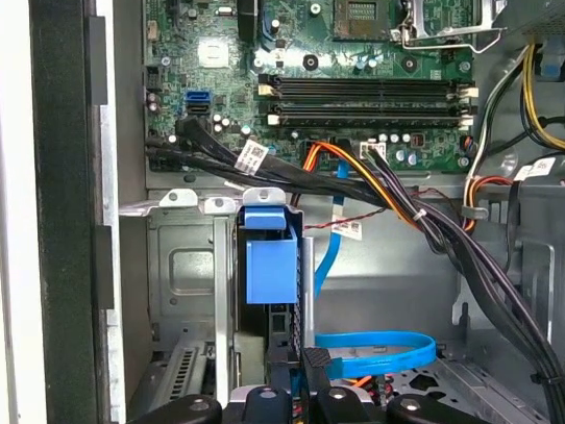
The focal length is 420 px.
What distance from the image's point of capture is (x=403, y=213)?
0.26 metres

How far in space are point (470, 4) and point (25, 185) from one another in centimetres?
32.2

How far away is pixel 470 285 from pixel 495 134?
15.6cm

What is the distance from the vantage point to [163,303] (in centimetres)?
31.7

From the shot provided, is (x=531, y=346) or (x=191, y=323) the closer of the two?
(x=531, y=346)

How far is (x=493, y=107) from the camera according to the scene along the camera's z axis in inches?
12.40

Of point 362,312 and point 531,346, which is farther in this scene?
point 362,312

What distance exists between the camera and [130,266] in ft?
0.84

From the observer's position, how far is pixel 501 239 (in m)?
0.27

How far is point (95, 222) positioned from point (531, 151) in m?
0.33

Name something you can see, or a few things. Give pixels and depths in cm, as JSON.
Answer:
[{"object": "disk", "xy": [271, 265], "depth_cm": 16.9}, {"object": "grey drive cage", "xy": [182, 265], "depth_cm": 31.8}]

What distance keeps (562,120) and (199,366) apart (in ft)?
1.10

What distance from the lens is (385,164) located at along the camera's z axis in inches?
10.74

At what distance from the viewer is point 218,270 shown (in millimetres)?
170

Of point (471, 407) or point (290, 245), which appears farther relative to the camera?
point (471, 407)

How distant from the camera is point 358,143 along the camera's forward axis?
0.30 m

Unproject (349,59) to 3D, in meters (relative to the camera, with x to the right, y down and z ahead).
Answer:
(0.050, -0.113, 0.308)

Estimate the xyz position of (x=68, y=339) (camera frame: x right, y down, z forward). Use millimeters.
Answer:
(-78, 46, 147)
